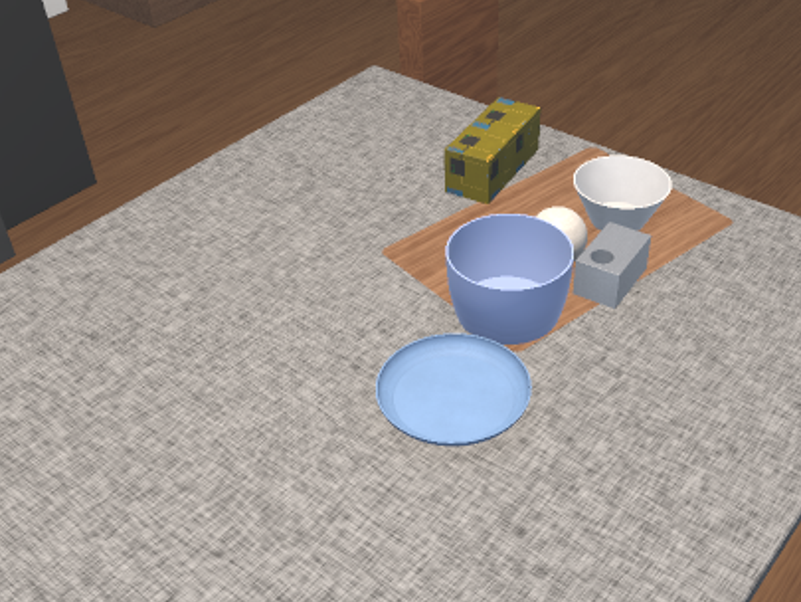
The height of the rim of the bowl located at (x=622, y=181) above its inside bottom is 5.4 cm.
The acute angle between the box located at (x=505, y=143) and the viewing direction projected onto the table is 33°.
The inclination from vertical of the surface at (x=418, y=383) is 90°.
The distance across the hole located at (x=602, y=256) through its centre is 2.8 cm.
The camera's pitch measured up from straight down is 51°.
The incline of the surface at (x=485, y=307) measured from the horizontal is 86°.
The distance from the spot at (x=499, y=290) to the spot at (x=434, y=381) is 12.1 cm.
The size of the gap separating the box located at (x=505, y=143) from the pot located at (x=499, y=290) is 14.9 cm.
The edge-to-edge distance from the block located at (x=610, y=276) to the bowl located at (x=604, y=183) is 2.0 cm.
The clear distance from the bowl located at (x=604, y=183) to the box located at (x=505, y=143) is 10.3 cm.
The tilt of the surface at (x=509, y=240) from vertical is 5°.
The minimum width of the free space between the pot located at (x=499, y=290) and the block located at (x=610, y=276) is 1.4 cm.
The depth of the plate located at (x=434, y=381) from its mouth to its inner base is 1.7 cm.
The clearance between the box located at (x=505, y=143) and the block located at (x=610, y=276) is 18.2 cm.
